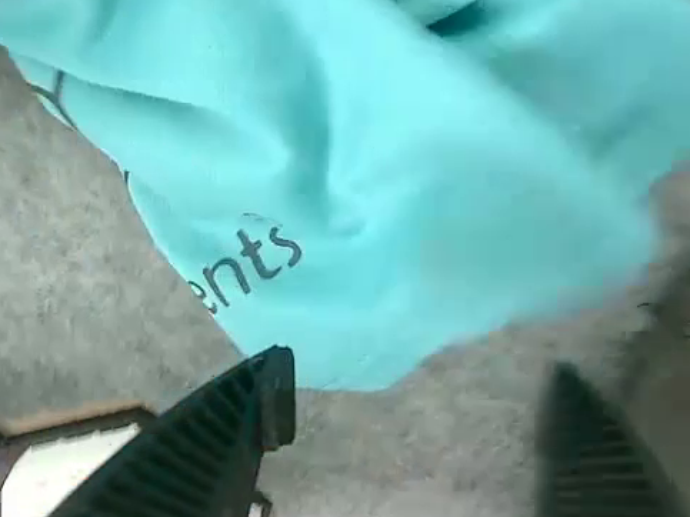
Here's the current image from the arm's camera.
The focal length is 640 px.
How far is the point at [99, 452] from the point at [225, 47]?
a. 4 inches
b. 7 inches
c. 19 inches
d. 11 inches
b

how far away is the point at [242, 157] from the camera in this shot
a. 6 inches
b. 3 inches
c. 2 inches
a

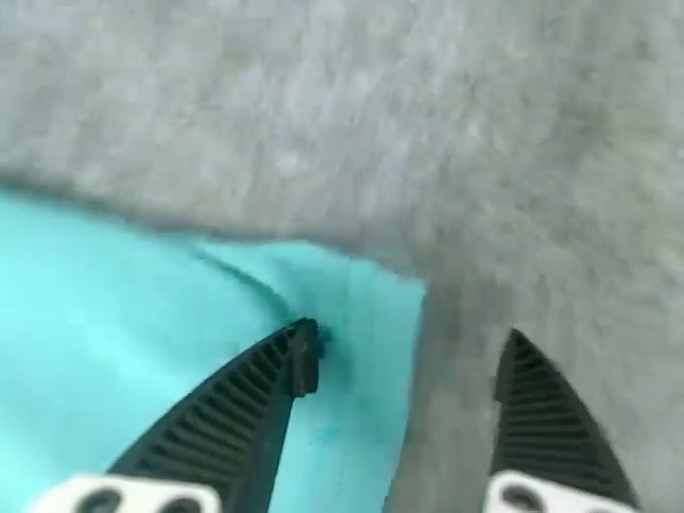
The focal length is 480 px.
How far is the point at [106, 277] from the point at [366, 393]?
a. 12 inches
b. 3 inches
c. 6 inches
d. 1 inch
b

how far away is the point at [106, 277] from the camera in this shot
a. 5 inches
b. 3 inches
a

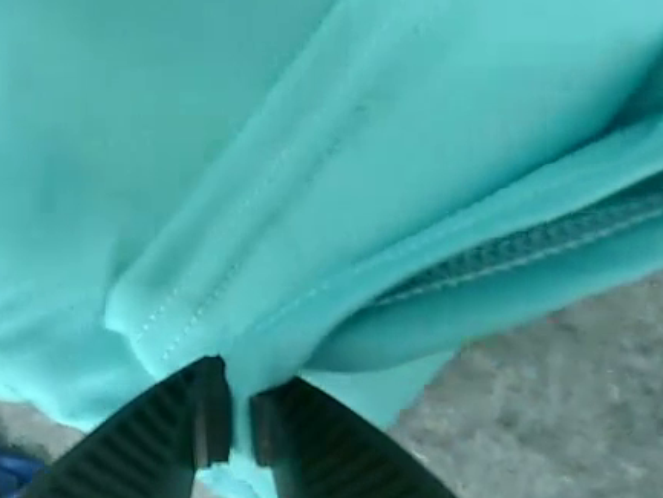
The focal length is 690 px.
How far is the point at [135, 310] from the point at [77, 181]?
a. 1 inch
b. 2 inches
a

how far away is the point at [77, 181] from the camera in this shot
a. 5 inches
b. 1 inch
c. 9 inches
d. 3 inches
a

